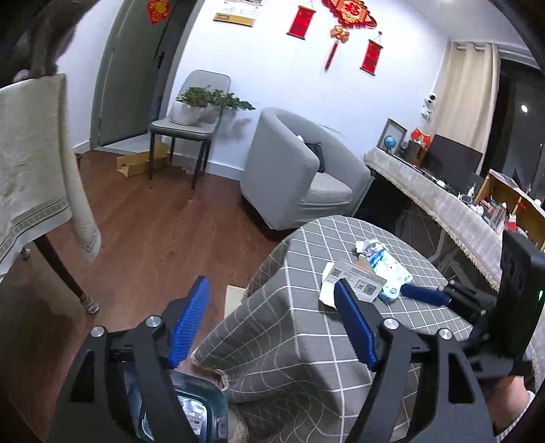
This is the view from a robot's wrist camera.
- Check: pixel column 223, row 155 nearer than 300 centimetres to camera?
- yes
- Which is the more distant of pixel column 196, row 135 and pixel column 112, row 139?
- pixel column 112, row 139
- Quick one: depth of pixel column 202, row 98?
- 100 centimetres
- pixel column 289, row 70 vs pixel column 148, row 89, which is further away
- pixel column 148, row 89
